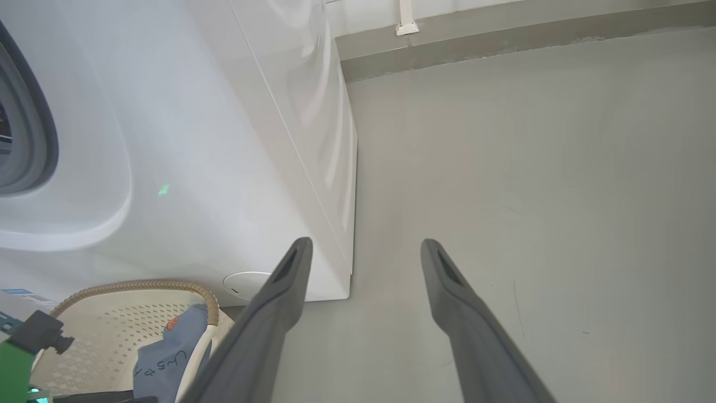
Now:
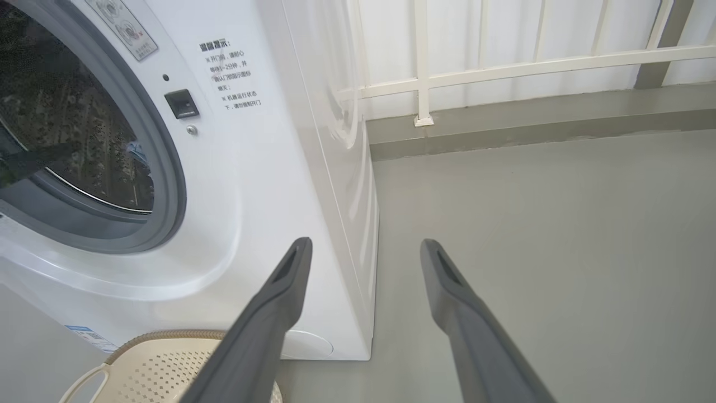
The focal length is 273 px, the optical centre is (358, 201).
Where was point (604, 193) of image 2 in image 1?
[614, 98]
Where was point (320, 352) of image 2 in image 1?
hidden
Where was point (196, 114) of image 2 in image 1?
out of view
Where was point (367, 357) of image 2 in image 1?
[345, 295]
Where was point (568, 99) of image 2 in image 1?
out of view
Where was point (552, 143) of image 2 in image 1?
[555, 48]
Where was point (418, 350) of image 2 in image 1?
[403, 282]
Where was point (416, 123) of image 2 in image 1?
[398, 31]
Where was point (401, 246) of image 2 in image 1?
[383, 173]
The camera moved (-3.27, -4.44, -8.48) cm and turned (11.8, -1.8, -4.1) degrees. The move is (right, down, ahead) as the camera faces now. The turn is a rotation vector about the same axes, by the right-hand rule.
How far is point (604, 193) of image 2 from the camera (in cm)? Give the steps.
Match in image 1: (614, 98)
Lens distortion: too large to triangulate
Depth ≈ 66.2 cm
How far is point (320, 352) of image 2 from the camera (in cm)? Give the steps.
Match in image 1: hidden, so can't triangulate
Depth ≈ 40.6 cm
